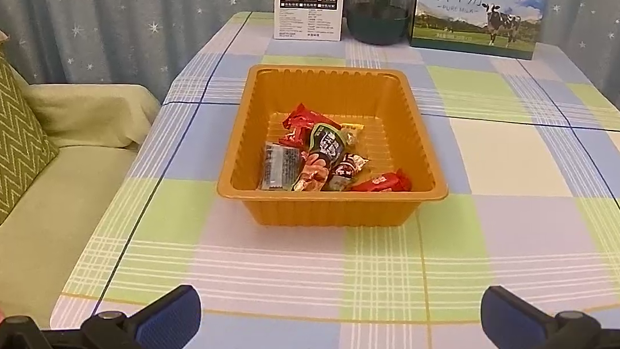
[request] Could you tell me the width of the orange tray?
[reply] ~8.5 in
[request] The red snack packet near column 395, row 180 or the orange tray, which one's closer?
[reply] the red snack packet
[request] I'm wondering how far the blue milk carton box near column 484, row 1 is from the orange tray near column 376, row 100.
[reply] ~15.1 in
